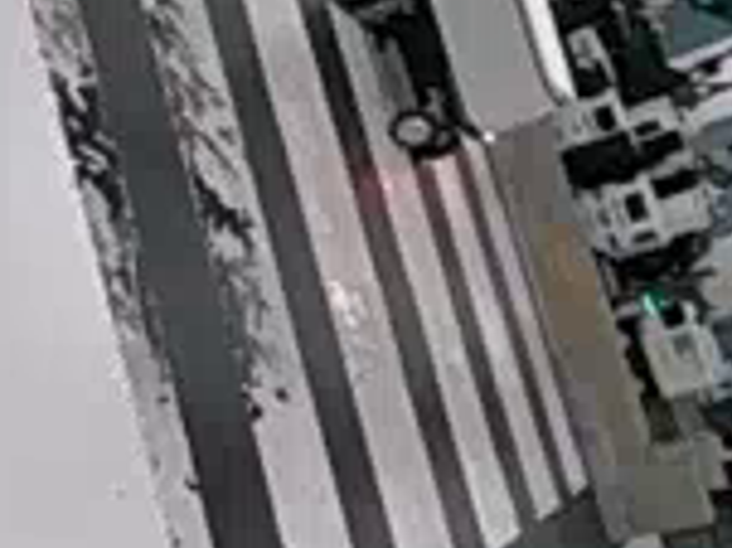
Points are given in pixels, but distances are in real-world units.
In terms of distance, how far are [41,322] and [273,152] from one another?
2684 millimetres

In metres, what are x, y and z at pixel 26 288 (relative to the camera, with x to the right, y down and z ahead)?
(-0.172, 0.007, 0.513)

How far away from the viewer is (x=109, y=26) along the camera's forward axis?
2410 millimetres

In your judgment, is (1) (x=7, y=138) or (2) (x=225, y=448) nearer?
(1) (x=7, y=138)

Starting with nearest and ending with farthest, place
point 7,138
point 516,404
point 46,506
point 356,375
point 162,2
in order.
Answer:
point 46,506
point 7,138
point 162,2
point 356,375
point 516,404

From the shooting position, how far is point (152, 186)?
2370 mm

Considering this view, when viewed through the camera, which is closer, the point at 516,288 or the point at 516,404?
the point at 516,404

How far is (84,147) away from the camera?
2.133m

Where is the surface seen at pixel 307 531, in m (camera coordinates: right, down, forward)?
(-0.148, 0.626, 2.567)

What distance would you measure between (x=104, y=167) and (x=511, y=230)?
4518mm

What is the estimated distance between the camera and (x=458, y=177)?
5.523 metres

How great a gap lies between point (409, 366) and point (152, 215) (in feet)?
5.317

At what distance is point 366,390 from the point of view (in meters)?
3.278

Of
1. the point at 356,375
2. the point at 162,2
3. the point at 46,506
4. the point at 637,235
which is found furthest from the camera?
the point at 637,235

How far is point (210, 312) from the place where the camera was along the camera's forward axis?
2.438 meters

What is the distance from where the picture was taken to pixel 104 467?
1.734 feet

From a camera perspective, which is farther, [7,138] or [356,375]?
[356,375]

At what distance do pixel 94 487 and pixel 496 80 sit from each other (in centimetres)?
417.1

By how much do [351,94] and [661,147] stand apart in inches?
237.66

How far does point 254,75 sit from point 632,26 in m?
7.131

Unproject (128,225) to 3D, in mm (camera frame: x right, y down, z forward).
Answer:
(-506, -104, 2196)

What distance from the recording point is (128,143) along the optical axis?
91.29 inches

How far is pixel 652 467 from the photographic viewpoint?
6585 millimetres
